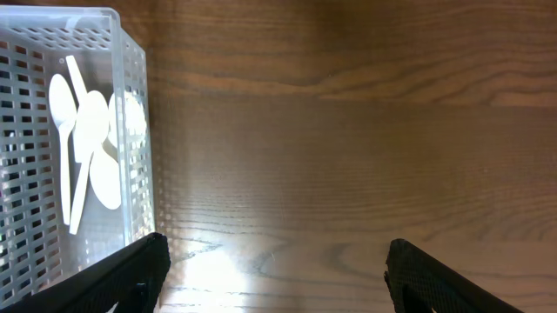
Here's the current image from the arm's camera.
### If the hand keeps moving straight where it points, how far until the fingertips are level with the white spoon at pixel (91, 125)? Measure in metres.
Approximately 0.219m.

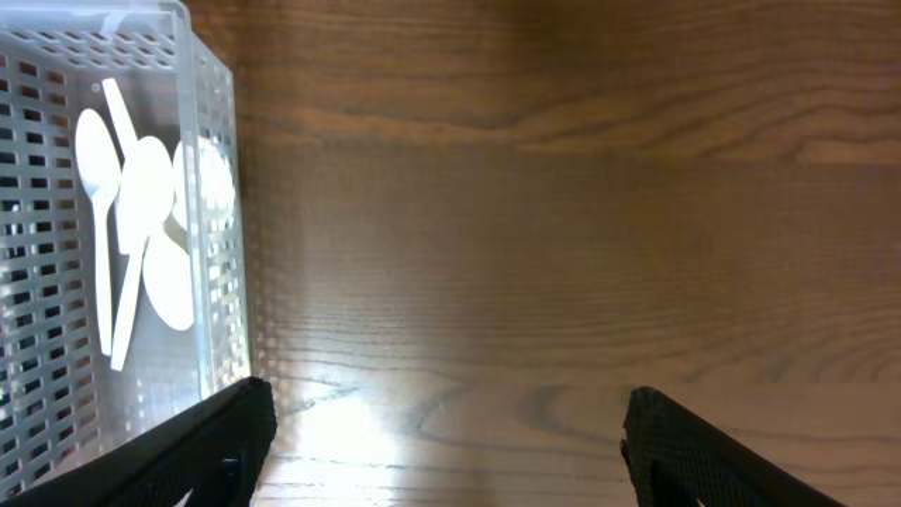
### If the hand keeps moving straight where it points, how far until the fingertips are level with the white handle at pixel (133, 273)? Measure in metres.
Approximately 0.205m.

